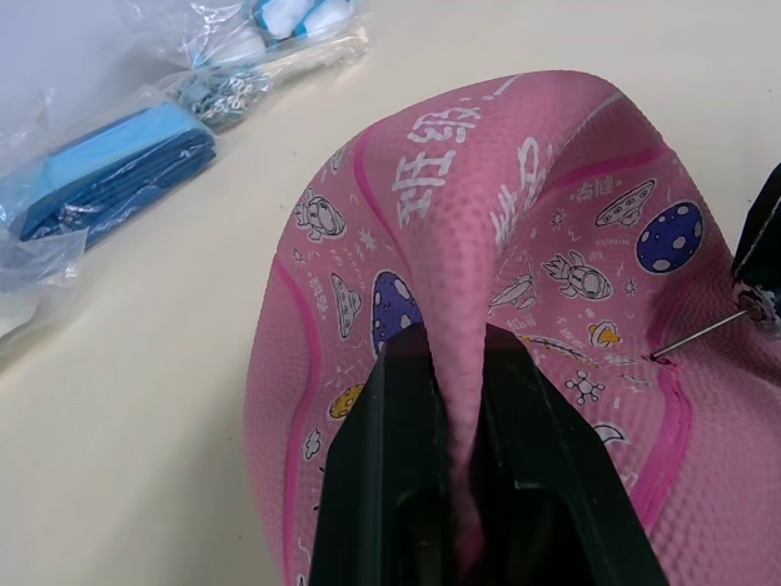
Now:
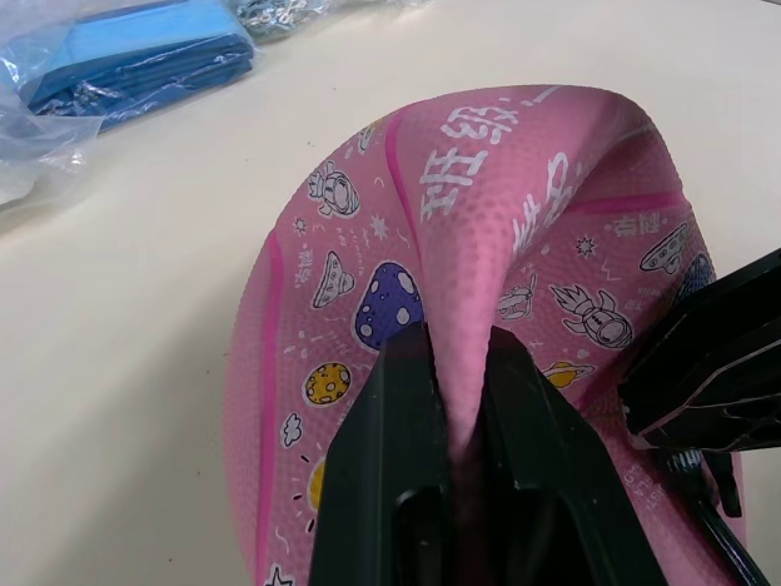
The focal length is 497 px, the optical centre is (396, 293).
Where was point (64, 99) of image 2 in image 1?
[50, 224]
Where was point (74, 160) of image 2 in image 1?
[67, 274]
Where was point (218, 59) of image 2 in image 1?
[183, 154]
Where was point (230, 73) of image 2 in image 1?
[197, 164]
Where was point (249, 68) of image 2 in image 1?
[213, 155]
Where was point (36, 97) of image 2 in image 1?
[25, 228]
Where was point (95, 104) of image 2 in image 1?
[79, 222]
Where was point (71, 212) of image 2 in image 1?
[75, 324]
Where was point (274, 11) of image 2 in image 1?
[225, 100]
